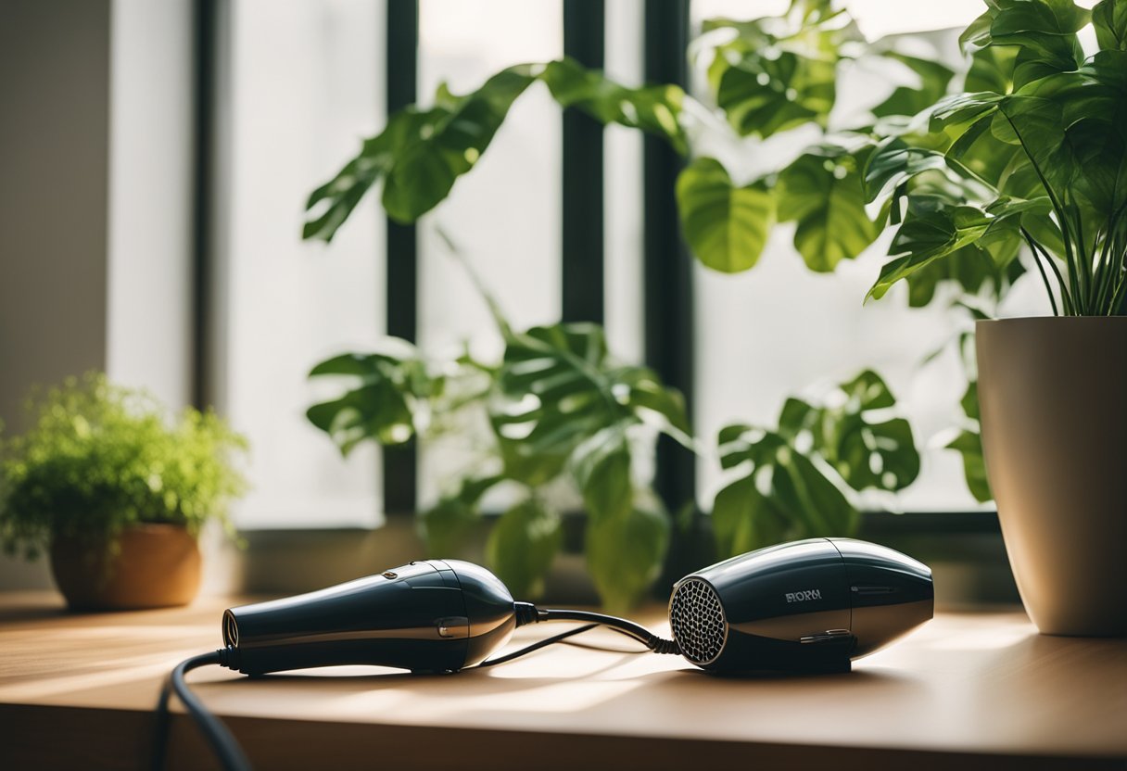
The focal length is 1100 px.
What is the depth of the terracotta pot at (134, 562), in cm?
142.2
